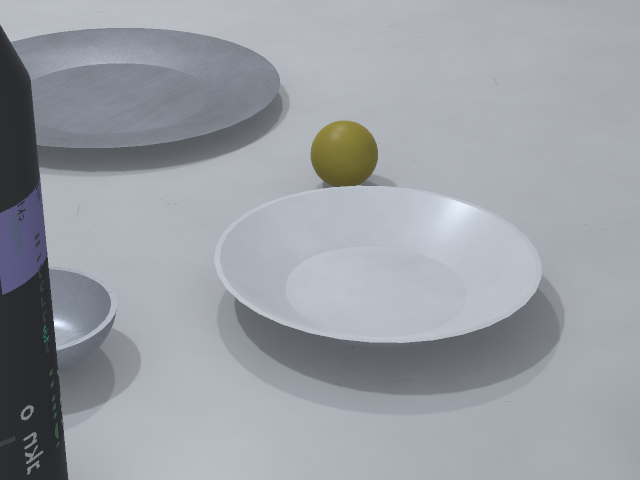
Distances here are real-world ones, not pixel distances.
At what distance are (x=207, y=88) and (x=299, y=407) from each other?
408 mm

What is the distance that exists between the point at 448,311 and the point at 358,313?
4.7cm

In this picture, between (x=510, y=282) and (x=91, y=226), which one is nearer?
(x=510, y=282)

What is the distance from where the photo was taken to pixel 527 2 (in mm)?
1156

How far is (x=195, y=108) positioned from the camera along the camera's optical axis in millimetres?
896

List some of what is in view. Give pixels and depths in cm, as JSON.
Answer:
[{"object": "plate", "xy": [377, 264], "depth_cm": 69.4}]

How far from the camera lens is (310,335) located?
24.99 inches

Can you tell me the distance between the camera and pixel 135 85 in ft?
3.065

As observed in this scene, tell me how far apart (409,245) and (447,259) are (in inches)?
1.02

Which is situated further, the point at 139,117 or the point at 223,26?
the point at 223,26

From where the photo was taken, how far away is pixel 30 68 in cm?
95.1

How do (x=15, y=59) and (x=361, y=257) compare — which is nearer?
(x=15, y=59)

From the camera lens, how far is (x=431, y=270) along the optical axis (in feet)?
2.262

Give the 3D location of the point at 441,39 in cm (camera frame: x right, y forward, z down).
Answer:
(10.3, 105.6, -17.0)

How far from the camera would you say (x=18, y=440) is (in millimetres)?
459

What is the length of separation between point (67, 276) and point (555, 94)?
0.458 m

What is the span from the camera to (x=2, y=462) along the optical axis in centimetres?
45.8

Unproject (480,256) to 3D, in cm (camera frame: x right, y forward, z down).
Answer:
(8.9, 68.9, 0.9)
